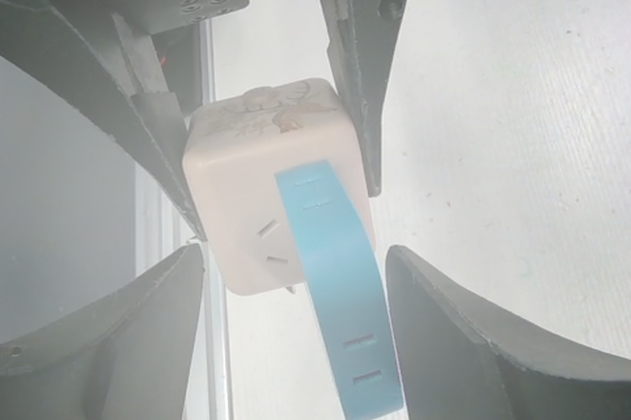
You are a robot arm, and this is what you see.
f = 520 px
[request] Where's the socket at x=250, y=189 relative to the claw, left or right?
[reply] Left.
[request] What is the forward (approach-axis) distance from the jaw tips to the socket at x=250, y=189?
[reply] 2.4 centimeters.
